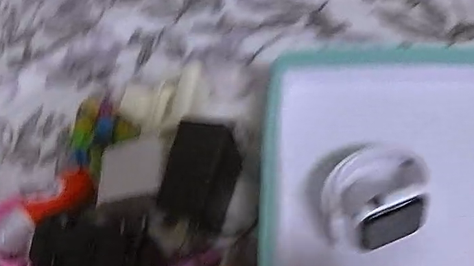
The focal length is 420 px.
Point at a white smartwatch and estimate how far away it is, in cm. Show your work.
Pixel: (357, 184)
Edges: (320, 195), (428, 201)
Size in pixels = sqrt((428 - 320)^2 + (201 - 195)^2) = 108 px
Real size ≈ 5.3 cm
Distance = focal length * real size / size in pixels = 420 * 5.3 / 108 = 20.6 cm
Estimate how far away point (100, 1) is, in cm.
36.5
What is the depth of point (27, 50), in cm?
34.9
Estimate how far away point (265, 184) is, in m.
0.202
